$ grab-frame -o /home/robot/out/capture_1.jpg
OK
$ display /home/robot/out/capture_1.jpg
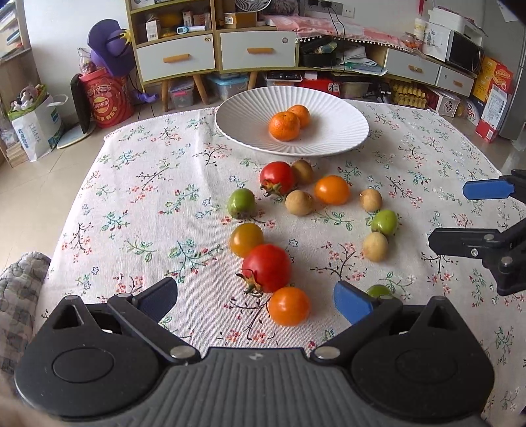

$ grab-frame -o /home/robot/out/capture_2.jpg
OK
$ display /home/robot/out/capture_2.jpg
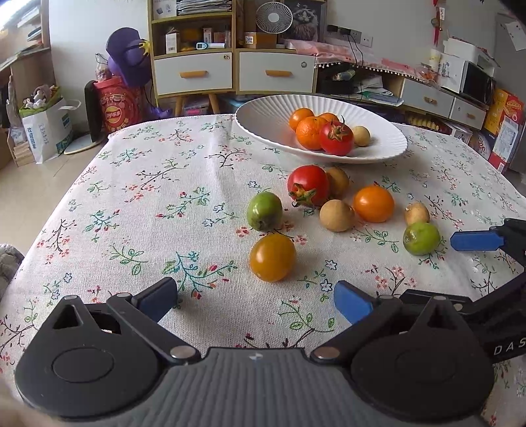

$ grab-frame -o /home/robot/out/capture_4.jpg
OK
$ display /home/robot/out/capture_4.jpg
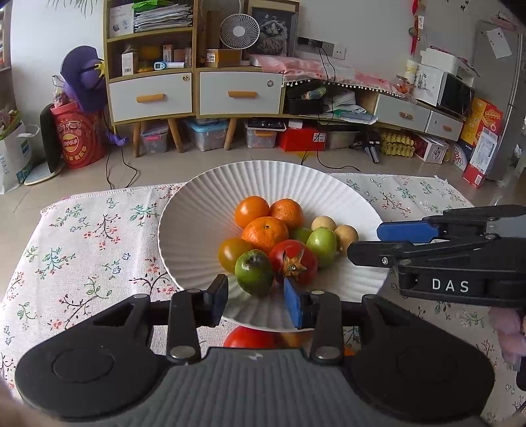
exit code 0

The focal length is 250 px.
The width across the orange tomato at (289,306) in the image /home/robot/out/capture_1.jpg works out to 1.2 inches.
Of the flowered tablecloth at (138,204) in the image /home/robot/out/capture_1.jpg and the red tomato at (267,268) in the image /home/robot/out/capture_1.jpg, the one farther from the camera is the flowered tablecloth.
